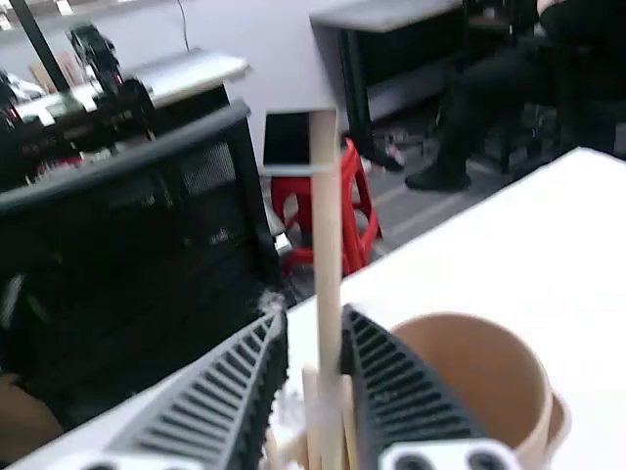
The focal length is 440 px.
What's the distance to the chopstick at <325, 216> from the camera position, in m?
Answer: Approx. 0.116 meters
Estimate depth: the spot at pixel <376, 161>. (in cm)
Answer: Approx. 157.1 centimeters
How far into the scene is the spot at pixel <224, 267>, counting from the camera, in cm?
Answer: Approx. 63.2 centimeters
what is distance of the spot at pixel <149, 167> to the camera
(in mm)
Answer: Approx. 477 millimeters
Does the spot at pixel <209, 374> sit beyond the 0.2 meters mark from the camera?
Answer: No
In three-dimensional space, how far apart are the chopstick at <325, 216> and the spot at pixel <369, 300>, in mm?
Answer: Approx. 335 millimeters
